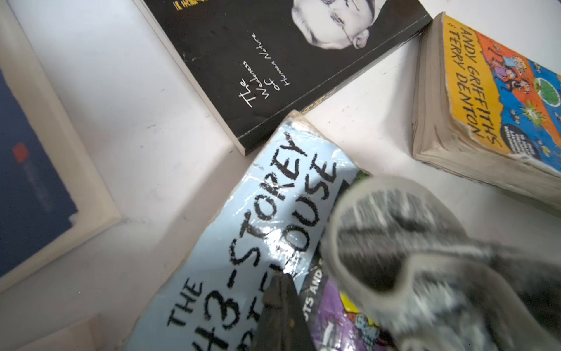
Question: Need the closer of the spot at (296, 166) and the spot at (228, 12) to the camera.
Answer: spot at (296, 166)

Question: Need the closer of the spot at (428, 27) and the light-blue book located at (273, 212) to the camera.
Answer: light-blue book located at (273, 212)

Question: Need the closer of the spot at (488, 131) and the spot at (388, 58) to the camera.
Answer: spot at (488, 131)

